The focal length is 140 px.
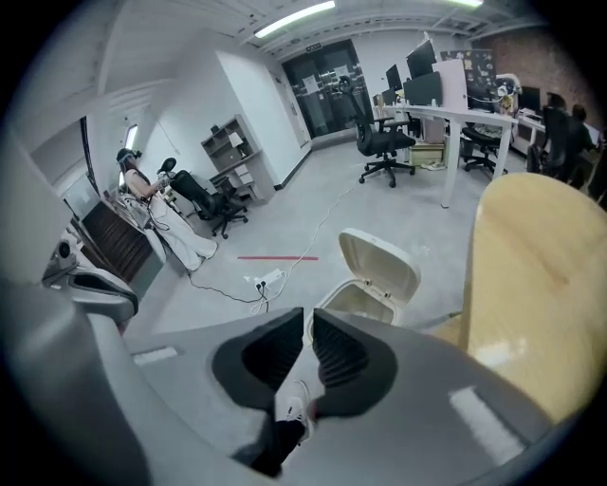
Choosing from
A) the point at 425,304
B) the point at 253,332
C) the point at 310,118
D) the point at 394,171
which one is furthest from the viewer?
the point at 310,118

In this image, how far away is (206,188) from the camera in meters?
2.554

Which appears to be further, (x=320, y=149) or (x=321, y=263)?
(x=320, y=149)

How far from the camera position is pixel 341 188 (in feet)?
5.409

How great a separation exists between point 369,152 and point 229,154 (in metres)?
2.057

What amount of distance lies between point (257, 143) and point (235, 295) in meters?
2.011

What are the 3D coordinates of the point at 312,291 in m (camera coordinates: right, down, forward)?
(0.032, 0.339, 0.881)

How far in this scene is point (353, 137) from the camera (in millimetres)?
3332

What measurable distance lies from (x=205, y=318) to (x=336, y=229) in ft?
4.508

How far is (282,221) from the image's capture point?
1580 millimetres

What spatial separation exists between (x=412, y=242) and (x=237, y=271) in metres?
1.460

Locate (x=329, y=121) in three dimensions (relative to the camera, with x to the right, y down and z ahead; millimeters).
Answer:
(613, -3239, 3306)

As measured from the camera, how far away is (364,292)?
0.417m

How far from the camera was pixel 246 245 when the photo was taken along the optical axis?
4.936 feet

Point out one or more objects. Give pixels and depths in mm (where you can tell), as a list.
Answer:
- white sneaker (292, 403)
- cream plastic trash bin (378, 268): 280 mm

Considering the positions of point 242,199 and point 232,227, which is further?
point 242,199

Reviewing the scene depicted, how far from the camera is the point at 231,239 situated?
1.715 metres

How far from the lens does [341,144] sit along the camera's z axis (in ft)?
10.705
